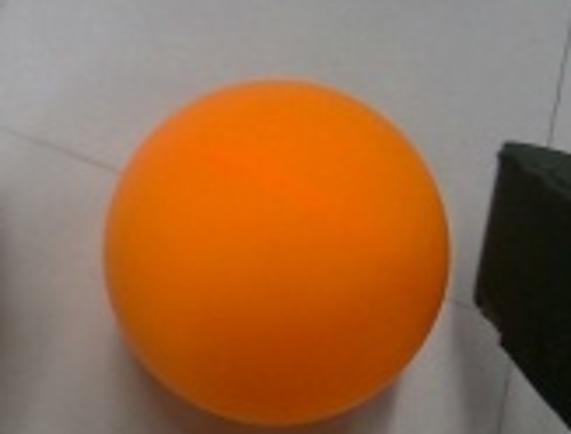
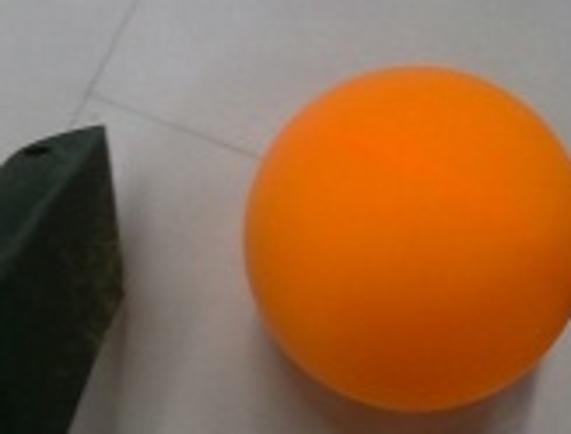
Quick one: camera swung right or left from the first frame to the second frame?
left
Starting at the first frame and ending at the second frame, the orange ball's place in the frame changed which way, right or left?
right
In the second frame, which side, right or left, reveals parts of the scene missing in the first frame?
left
